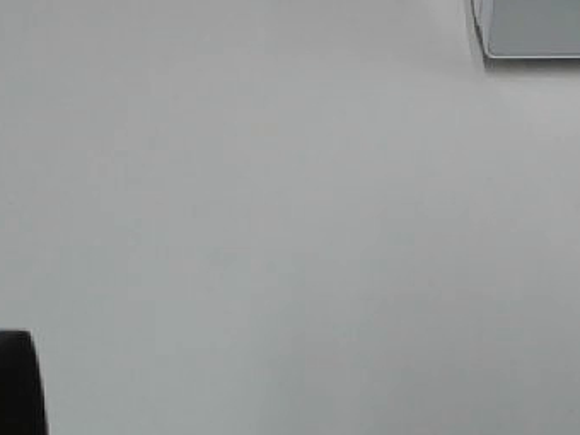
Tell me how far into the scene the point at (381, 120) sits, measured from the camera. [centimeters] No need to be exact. 49 centimeters
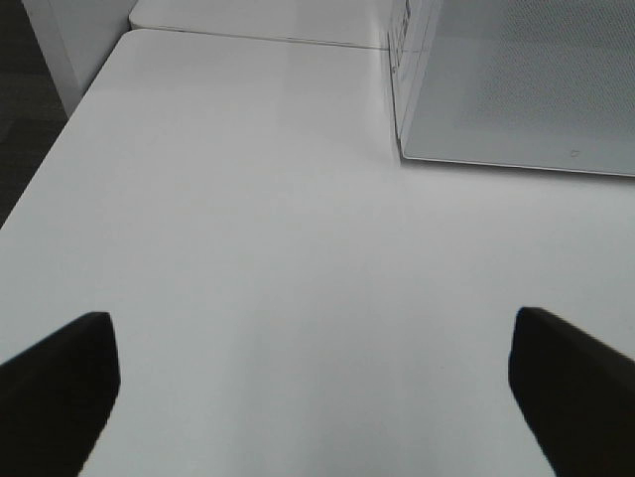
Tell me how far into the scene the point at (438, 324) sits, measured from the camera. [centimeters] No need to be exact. 42 centimeters
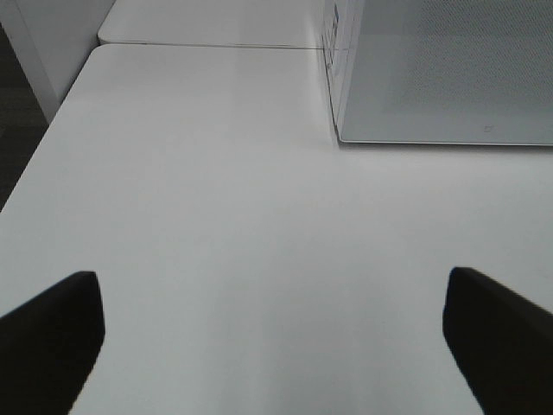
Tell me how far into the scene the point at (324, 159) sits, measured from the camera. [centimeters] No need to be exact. 51 centimeters
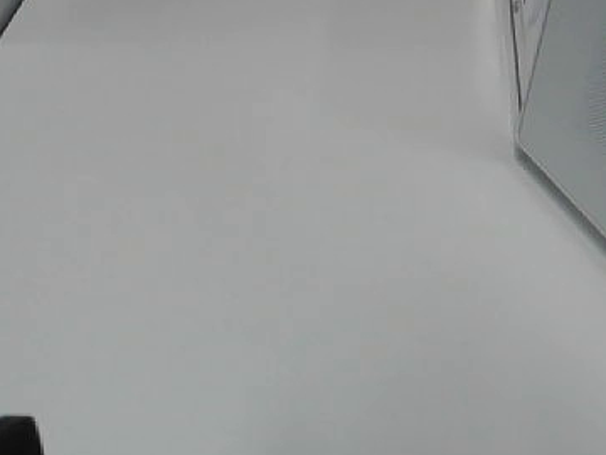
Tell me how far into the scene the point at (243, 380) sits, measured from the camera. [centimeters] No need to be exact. 43 centimeters
